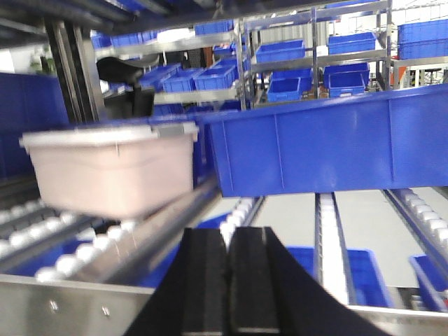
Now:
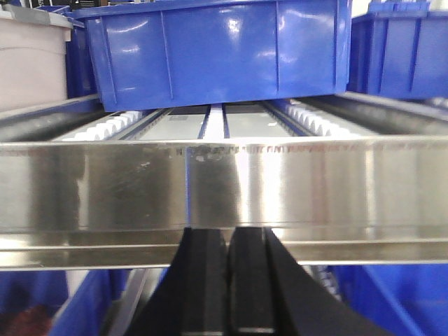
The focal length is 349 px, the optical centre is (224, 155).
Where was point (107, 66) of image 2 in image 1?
[226, 161]
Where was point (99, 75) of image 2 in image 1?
[219, 169]
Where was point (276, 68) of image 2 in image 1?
[390, 160]
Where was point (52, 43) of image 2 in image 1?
[184, 146]
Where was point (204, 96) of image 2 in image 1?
[315, 185]
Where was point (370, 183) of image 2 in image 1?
out of view
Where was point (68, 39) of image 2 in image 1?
[196, 140]
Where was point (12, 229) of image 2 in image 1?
out of view
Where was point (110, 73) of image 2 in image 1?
[229, 166]
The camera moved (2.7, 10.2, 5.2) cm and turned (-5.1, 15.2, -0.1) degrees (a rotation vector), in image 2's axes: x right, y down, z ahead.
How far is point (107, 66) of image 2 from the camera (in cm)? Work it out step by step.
In image 1: (226, 161)
Lens distortion: small
With the camera's turn undone = (226, 161) rotated by (5.1, -15.2, 0.1) degrees = (131, 129)
Parallax in y = 129 - 66 = 63 px
Pixels from centre = 129 - 155 = -26 px
Depth = (focal length * move down - pixels from centre * move ahead) / parallax = (349 * 10.2 - (-26) * 5.2) / 63 = (3559.8 - (-135.2)) / 63 = 3695 / 63 = 58.7 cm
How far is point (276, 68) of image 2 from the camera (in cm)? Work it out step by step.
In image 1: (390, 160)
Lens distortion: small
With the camera's turn undone = (390, 160) rotated by (5.1, -15.2, 0.1) degrees = (287, 130)
Parallax in y = 130 - 68 = 62 px
Pixels from centre = 130 - 155 = -25 px
Depth = (focal length * move down - pixels from centre * move ahead) / parallax = (349 * 10.2 - (-25) * 5.2) / 62 = (3559.8 - (-130)) / 62 = 3689.8 / 62 = 59.5 cm
